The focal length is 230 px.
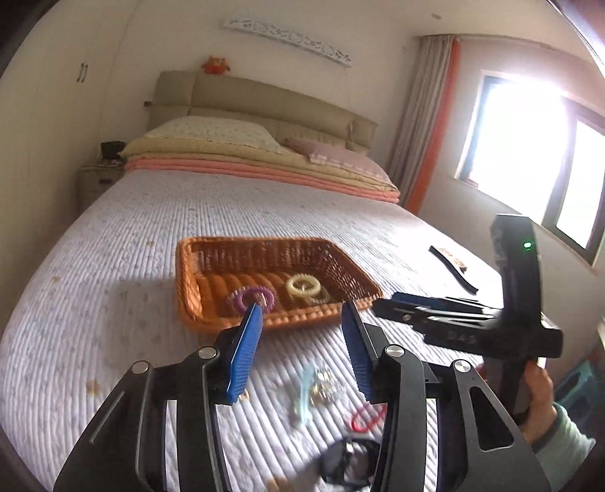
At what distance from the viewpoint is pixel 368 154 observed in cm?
218.0

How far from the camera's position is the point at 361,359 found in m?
0.082

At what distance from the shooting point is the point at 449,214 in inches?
70.43

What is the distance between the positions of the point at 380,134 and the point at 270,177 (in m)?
1.568

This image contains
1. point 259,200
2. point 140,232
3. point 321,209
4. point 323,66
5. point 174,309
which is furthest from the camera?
point 323,66

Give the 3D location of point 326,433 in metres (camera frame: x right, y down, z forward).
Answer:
(0.026, 0.192, 0.189)

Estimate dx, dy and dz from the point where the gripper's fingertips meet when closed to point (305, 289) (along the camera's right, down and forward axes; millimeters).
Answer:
(5, 25, 227)

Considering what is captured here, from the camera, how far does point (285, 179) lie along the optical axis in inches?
47.31

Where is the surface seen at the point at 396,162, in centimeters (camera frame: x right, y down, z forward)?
(99.6, -94.1, 221.6)

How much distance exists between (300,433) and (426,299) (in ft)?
0.632

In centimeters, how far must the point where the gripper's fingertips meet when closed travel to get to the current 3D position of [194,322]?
13.6

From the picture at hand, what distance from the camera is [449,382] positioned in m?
0.060

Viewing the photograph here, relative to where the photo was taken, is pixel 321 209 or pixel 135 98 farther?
pixel 135 98

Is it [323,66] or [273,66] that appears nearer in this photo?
[273,66]

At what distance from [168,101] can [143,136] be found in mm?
621

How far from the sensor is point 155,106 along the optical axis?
46.24 inches

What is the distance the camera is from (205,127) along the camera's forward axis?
98.4 centimetres

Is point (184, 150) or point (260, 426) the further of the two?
point (184, 150)

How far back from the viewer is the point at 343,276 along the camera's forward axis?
0.409 metres

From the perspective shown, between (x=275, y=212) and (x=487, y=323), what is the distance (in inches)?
26.76

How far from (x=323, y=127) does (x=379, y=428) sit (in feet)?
6.387

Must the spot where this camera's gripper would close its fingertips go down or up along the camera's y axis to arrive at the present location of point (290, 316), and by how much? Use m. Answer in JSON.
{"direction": "down", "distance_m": 0.039}

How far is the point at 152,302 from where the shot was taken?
27.6 cm

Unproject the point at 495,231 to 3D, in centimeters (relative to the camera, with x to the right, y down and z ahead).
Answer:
(17.9, -1.8, 16.0)

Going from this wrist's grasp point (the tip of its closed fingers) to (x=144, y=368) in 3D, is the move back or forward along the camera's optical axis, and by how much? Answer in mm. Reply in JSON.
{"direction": "back", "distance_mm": 70}

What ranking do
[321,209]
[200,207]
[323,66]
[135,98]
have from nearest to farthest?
1. [200,207]
2. [321,209]
3. [135,98]
4. [323,66]

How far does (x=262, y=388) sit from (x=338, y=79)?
2.233 meters
